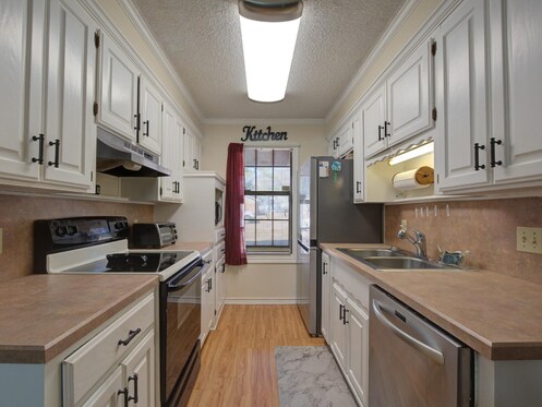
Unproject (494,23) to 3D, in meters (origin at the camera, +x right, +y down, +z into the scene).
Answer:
(0.87, -0.70, 1.20)

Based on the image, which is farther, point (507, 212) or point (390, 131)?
point (390, 131)

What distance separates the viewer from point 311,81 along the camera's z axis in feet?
9.85

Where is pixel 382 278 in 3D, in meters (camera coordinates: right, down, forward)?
(0.53, 0.36, 1.42)

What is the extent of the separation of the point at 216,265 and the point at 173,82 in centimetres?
191

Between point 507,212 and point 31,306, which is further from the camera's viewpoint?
point 507,212

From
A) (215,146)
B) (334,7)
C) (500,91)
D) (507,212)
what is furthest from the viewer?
(215,146)

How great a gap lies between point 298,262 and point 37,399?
3282mm

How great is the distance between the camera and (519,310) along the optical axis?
0.98 metres

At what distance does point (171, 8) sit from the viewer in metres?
1.96

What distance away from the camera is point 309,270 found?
3026mm

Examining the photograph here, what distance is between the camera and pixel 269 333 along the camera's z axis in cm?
303

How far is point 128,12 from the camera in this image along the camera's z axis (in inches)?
74.8

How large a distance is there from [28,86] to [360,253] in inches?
92.1

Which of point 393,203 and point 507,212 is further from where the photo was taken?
point 393,203

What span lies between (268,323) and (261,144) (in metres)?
2.36

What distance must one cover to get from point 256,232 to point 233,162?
1.09 metres

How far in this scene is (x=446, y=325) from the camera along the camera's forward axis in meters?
0.90

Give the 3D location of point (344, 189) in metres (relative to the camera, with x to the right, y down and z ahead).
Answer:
(0.72, -0.14, 2.96)

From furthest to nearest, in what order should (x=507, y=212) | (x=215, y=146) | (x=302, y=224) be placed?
(x=215, y=146) > (x=302, y=224) > (x=507, y=212)

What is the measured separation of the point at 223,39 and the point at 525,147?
207 centimetres

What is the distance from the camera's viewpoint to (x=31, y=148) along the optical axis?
3.52ft

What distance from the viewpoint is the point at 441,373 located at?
92cm
